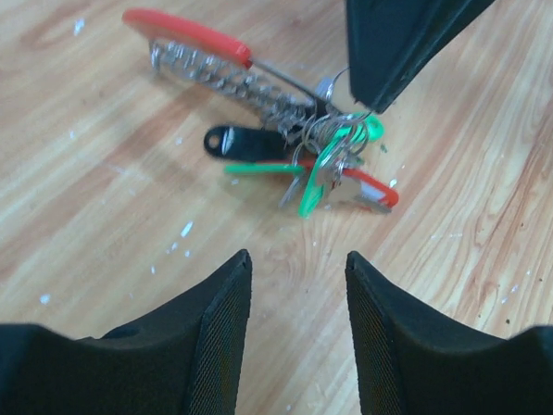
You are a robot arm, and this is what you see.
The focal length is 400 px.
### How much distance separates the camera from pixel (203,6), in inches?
around 11.1 inches

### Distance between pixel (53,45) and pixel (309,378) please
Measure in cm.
around 24.1 centimeters

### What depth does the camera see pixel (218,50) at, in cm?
around 15.2 centimeters

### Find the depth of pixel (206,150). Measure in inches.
around 9.1 inches

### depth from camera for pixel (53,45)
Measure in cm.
around 24.8 centimeters

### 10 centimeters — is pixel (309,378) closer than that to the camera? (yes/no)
no

